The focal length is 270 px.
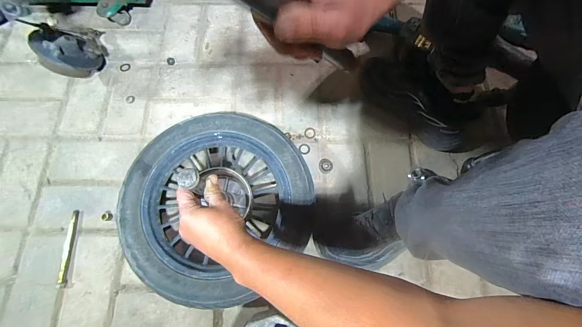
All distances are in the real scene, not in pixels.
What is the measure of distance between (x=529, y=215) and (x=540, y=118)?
38.8 cm

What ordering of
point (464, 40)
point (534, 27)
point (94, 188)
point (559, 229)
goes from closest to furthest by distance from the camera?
point (559, 229) → point (534, 27) → point (464, 40) → point (94, 188)

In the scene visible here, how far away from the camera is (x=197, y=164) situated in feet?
1.922

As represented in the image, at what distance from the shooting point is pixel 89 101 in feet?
2.079

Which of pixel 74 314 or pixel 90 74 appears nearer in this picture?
pixel 74 314

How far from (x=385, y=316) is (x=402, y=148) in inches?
17.84

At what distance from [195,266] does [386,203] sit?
1.151 ft

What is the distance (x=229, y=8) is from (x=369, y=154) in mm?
533

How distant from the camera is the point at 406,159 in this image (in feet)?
1.934

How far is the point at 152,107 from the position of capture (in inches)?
24.74

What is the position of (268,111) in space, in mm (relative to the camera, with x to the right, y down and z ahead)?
(-53, -121, 625)

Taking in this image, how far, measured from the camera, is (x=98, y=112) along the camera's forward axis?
0.628 metres

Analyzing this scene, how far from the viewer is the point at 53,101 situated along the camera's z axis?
0.627 m

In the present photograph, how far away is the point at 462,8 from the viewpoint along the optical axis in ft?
1.377

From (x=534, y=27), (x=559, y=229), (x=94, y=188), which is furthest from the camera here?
(x=94, y=188)

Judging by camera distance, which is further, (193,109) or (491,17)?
(193,109)

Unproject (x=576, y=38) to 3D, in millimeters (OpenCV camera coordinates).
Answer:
(359, -157, 338)

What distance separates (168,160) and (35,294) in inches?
13.85

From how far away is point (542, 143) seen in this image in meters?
0.182

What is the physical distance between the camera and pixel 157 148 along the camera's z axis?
510 millimetres

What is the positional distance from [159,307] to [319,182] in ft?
1.276

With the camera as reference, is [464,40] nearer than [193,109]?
Yes

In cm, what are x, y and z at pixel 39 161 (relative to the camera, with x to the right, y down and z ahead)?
(-54.8, -0.5, 58.6)
